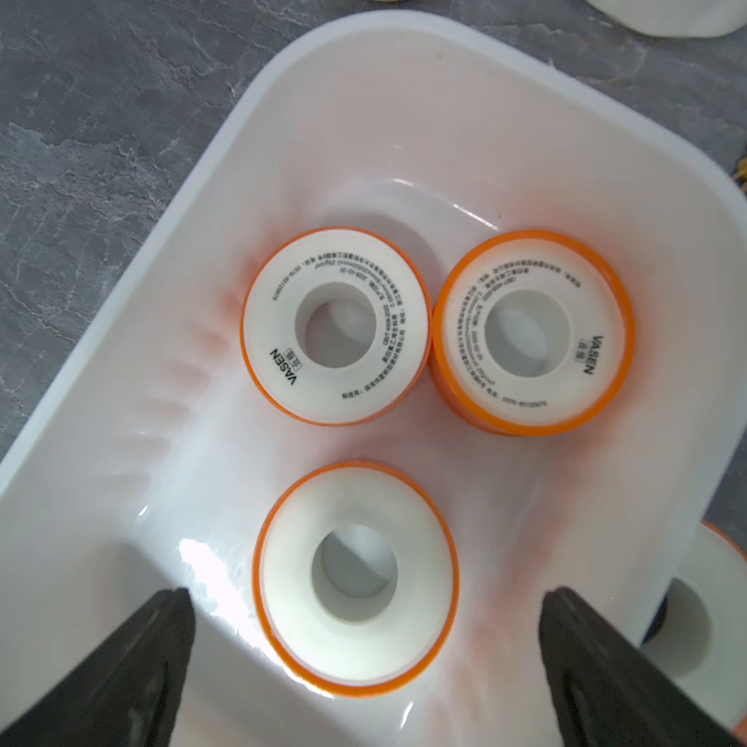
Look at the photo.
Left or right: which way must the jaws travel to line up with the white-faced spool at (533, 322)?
Right.
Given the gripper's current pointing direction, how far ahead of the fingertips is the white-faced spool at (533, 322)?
About 9.2 centimeters.
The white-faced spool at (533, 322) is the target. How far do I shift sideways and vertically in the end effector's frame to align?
Right by 6.4 centimeters and up by 3.1 centimeters.
